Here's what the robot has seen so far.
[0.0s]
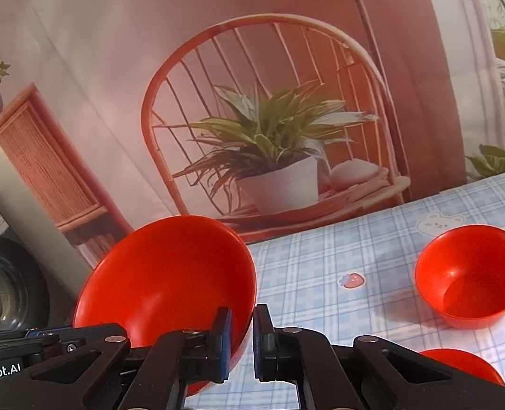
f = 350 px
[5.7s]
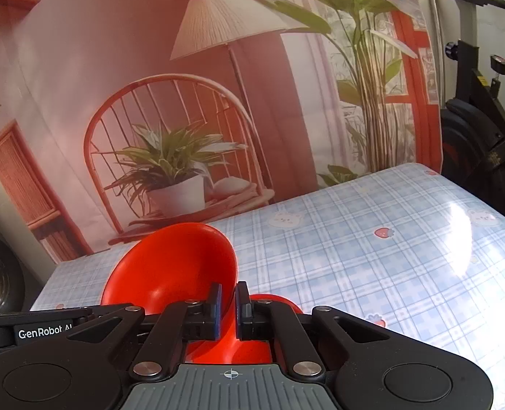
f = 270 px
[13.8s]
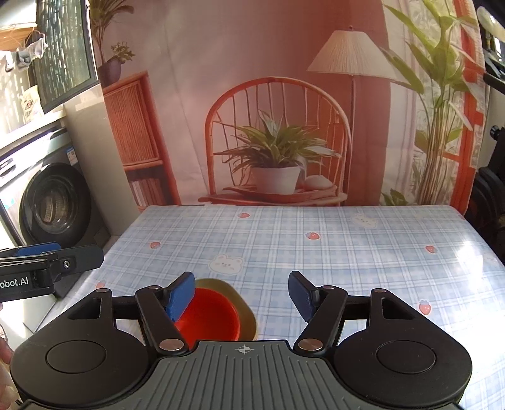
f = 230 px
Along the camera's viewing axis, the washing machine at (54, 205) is 110.4 centimeters out.
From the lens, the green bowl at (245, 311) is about 30.7 centimeters away.
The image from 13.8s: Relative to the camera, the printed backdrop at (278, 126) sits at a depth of 58.6 centimeters.
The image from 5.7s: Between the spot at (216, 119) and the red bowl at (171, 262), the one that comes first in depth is the red bowl at (171, 262).
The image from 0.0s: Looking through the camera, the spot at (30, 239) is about 130.3 centimeters away.
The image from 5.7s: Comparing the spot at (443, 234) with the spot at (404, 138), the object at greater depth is the spot at (404, 138).
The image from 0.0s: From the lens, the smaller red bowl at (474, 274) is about 31.4 centimeters away.
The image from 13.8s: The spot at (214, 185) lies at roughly 73.7 centimeters from the camera.
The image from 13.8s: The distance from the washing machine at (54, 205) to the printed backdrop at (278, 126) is 135.1 centimeters.
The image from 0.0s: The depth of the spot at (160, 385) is 6.4 centimeters.
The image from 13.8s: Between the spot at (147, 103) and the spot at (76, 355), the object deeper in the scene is the spot at (147, 103).
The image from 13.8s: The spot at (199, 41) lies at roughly 48.0 centimeters from the camera.
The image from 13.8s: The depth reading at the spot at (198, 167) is 70.7 centimeters.
